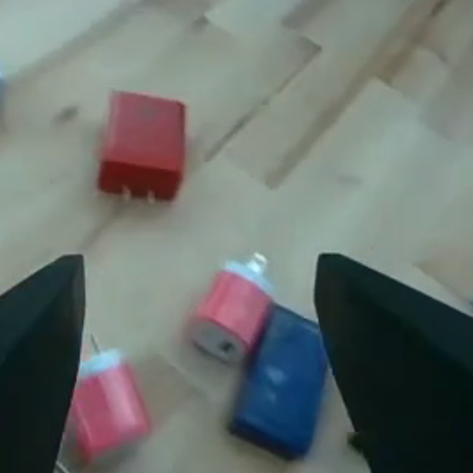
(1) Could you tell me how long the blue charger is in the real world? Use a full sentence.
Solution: The maximum extent of the blue charger is roughly 59 millimetres.
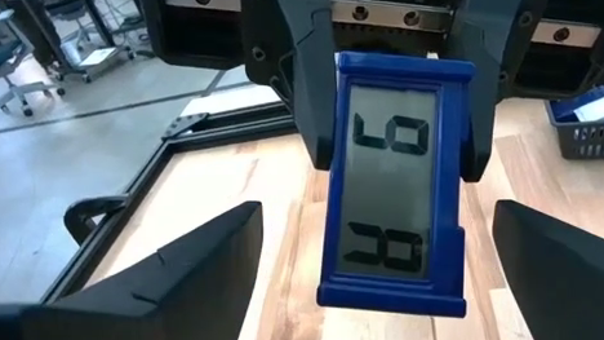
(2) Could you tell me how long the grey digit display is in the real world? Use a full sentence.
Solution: The maximum extent of the grey digit display is roughly 43 millimetres.
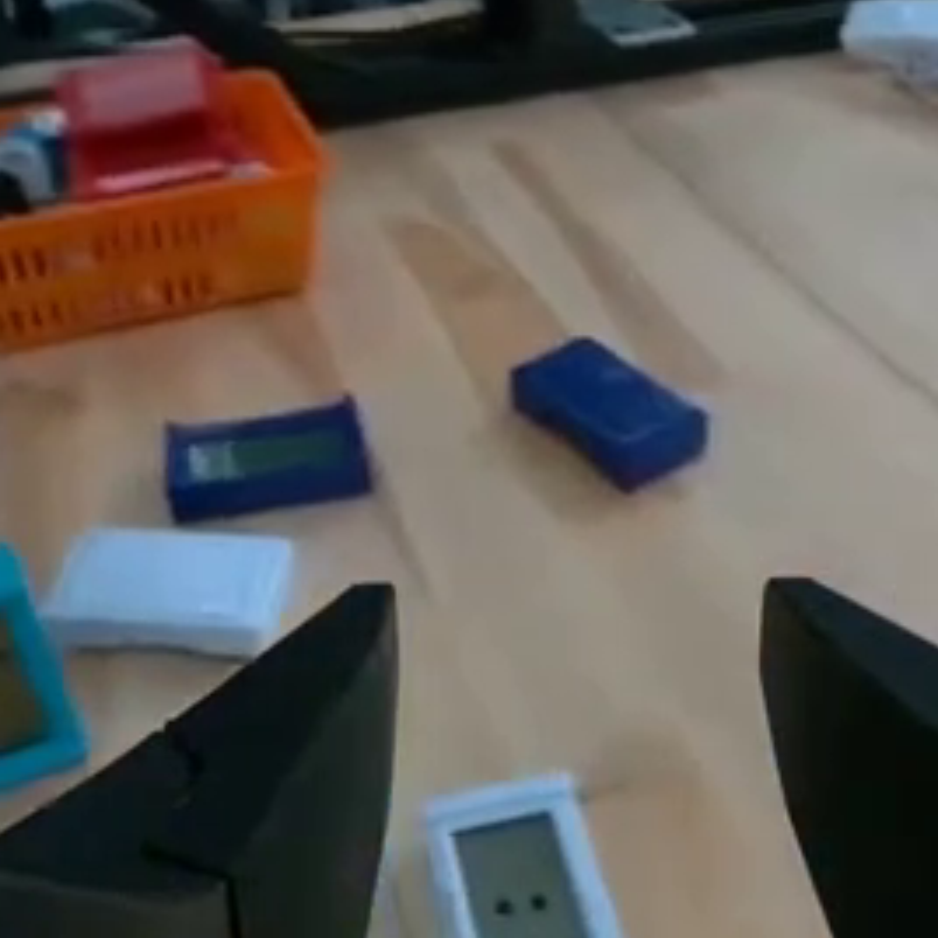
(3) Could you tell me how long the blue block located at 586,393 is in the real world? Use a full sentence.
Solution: The maximum extent of the blue block located at 586,393 is roughly 63 millimetres.
